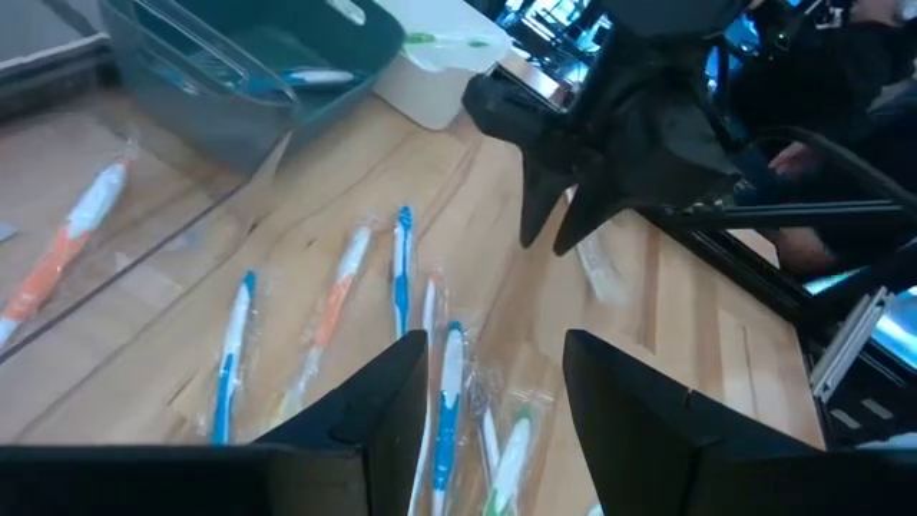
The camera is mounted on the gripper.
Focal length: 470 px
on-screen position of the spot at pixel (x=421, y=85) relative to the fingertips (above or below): above
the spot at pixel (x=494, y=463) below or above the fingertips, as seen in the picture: below
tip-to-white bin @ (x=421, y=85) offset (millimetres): left: 50, up: 64, forward: 382
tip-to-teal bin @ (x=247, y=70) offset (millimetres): left: 131, up: 68, forward: 183
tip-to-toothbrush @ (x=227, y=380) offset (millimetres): left: 136, down: 88, forward: 113
